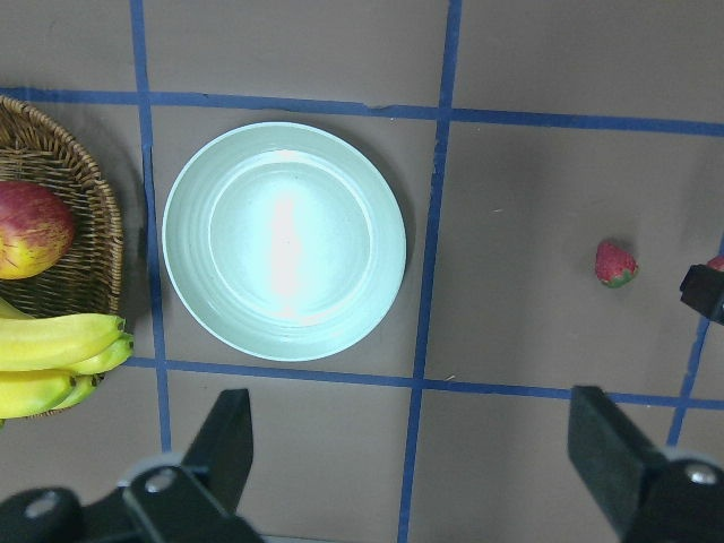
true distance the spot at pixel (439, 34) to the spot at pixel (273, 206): 18 centimeters
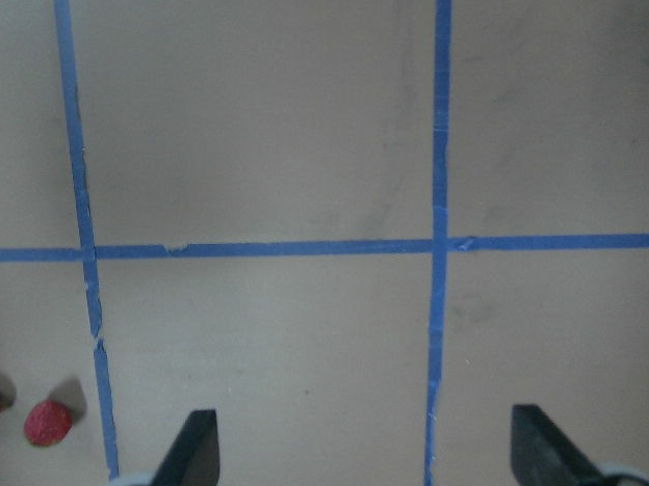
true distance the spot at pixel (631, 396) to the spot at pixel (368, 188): 24 centimeters
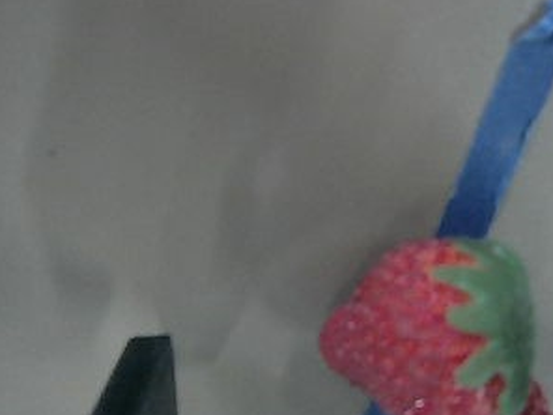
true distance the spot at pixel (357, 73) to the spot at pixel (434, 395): 5 centimeters
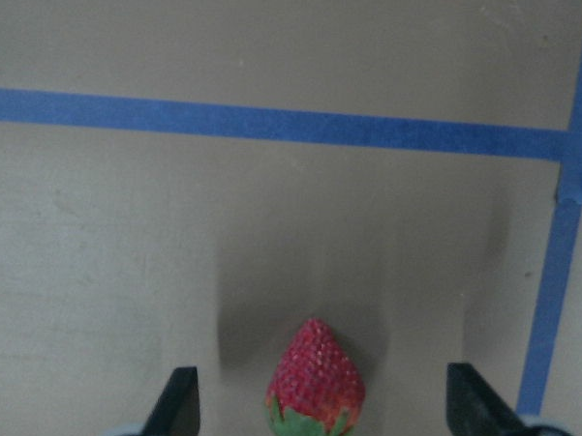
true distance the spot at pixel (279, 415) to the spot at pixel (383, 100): 11 centimeters
